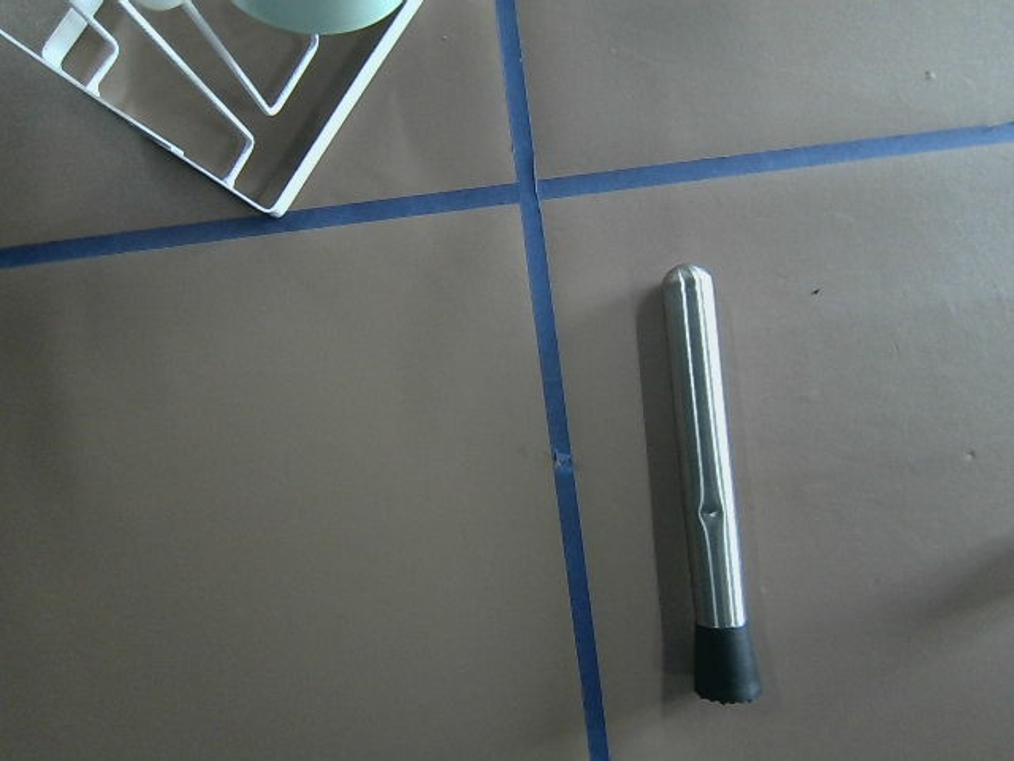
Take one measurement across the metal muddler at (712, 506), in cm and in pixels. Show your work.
Real span ≈ 20.8 cm
Edge pixels: (694, 266), (728, 702)
Apparent span = sqrt((728 - 694)^2 + (702 - 266)^2) = 437 px
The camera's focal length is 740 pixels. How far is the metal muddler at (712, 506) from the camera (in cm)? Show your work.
Depth = focal length * real span / apparent span = 740 * 20.8 / 437 = 35.2 cm
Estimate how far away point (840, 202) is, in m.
0.366
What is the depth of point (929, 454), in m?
0.371
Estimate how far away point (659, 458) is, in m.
0.367
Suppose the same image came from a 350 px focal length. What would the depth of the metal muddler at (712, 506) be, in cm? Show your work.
Depth = focal length * real span / apparent span = 350 * 20.8 / 437 = 16.7 cm
